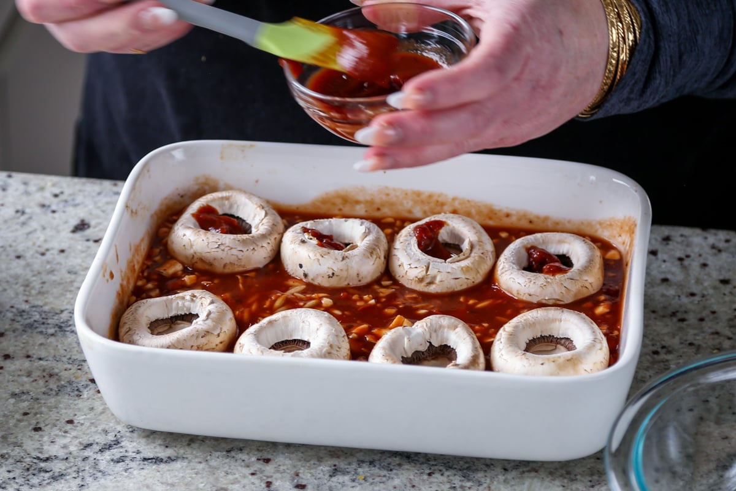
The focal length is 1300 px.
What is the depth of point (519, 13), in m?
0.604
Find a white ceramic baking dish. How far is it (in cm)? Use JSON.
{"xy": [361, 383], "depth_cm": 59.2}
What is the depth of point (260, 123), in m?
0.849
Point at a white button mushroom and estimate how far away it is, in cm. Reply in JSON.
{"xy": [551, 344], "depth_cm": 66.5}
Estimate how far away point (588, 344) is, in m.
0.634
